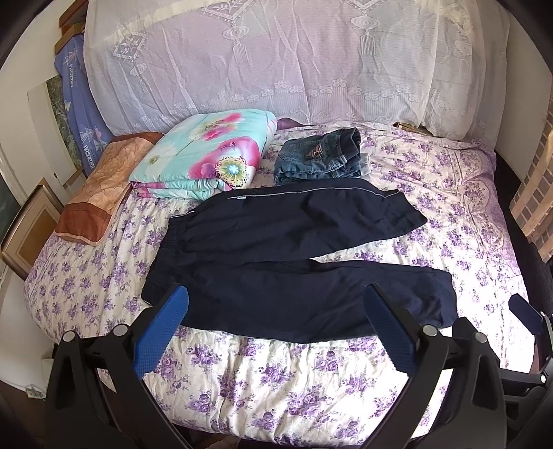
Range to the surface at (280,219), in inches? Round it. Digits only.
21

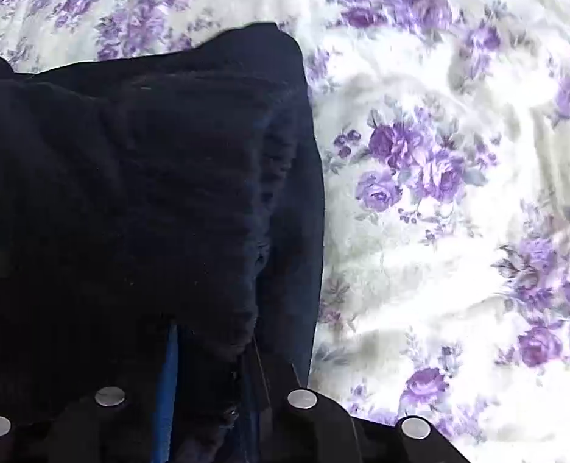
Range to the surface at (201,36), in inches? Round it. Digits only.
7

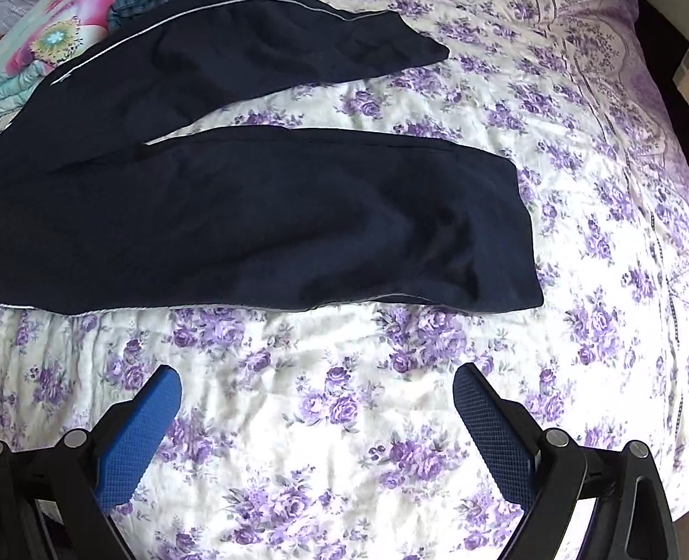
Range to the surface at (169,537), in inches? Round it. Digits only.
7

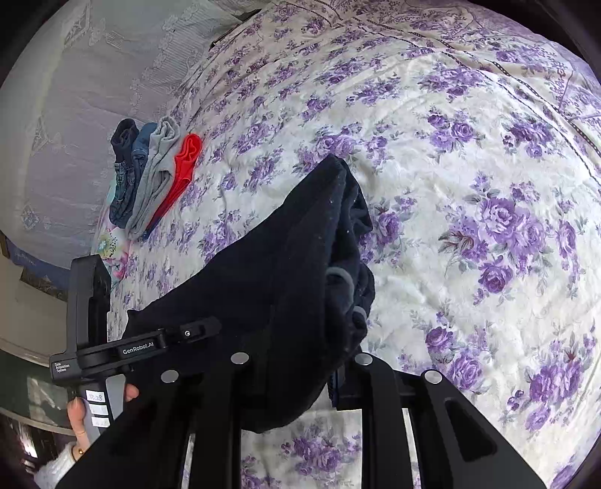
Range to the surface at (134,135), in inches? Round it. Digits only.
13

